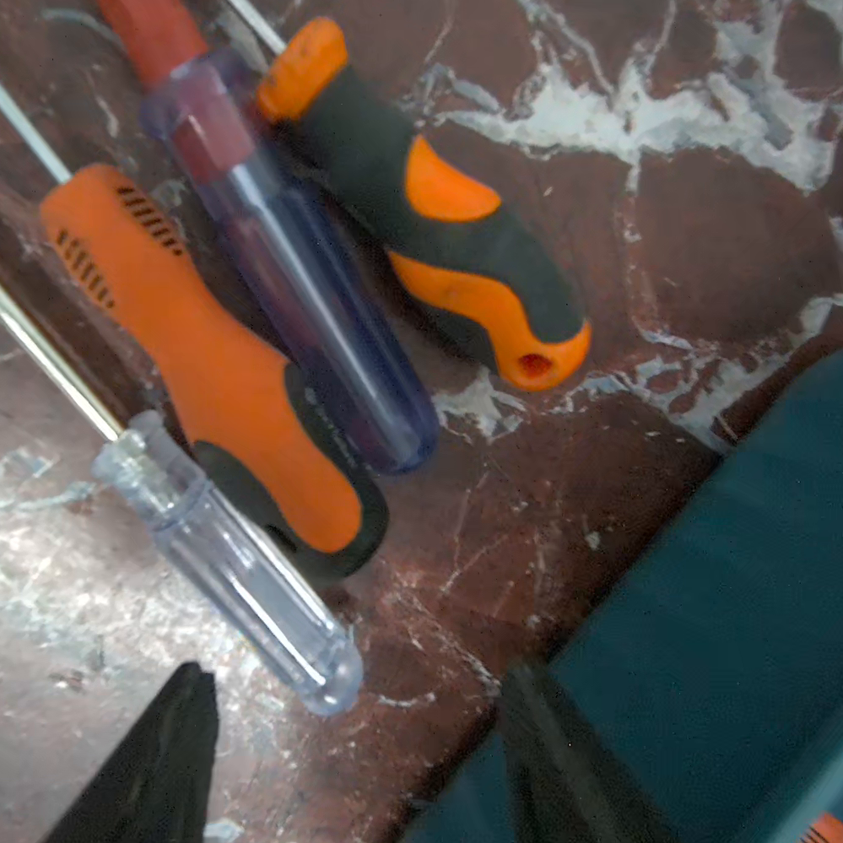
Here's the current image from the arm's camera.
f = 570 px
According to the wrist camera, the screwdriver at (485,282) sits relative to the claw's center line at 5.3 cm up.
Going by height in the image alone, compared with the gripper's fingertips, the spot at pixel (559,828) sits lower.
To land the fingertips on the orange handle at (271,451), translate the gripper 1.5 cm left, 3.0 cm up and 2.0 cm forward.
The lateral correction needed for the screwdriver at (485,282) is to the right.
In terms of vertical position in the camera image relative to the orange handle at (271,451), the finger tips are further down.
